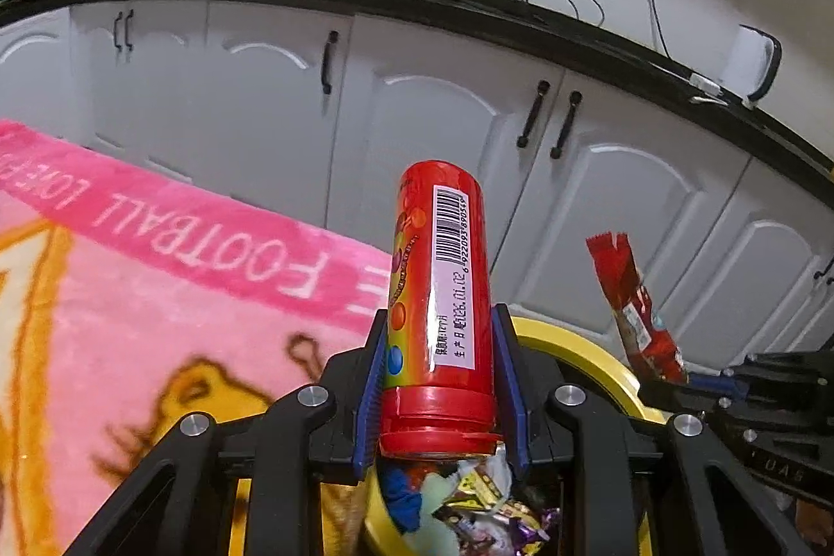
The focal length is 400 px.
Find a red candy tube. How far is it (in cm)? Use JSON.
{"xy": [438, 395], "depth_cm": 8.3}
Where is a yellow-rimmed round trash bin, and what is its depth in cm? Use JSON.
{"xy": [566, 346], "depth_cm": 34.7}
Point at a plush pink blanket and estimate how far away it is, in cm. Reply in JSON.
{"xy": [110, 300], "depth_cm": 20.4}
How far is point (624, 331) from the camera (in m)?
0.171
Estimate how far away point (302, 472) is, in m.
0.056
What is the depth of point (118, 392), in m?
0.158
